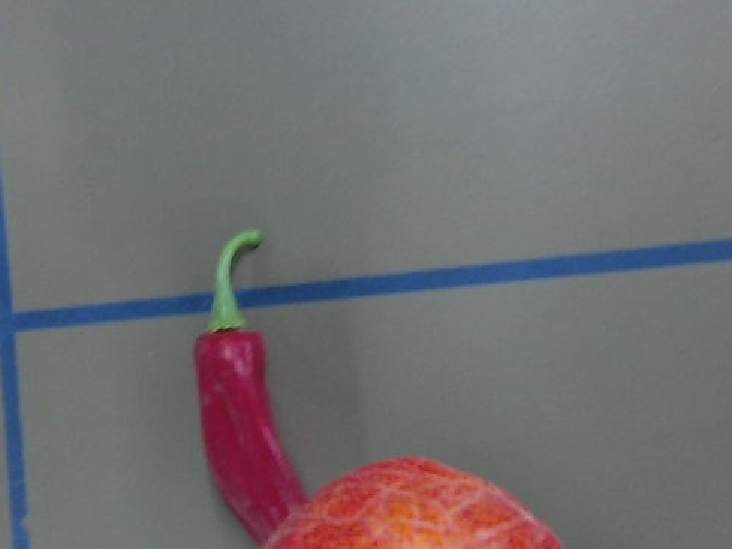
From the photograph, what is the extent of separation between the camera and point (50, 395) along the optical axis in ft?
1.191

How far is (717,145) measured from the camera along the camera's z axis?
34.1 centimetres

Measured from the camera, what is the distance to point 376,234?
1.156 ft

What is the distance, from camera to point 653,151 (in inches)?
13.51

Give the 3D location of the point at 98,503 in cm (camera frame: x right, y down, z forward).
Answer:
(-14.0, 12.0, 36.0)

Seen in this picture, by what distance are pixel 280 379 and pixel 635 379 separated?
17.6cm

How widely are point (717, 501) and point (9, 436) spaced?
14.24 inches

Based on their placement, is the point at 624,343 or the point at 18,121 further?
the point at 18,121

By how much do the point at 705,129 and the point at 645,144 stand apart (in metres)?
0.029

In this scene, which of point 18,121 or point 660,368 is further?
point 18,121

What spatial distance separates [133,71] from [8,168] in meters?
0.086

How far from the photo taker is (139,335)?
1.181ft

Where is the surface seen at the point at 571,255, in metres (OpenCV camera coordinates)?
(0.102, -0.010, 0.345)

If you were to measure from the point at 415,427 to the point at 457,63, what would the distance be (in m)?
0.186

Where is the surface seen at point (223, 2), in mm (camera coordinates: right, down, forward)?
(-75, -144, 361)

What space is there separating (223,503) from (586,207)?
237 millimetres

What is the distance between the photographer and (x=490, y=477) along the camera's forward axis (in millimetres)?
346

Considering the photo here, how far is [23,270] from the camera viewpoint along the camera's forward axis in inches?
14.40

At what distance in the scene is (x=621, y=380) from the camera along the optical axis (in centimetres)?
34.2

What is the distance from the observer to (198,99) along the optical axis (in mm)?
361
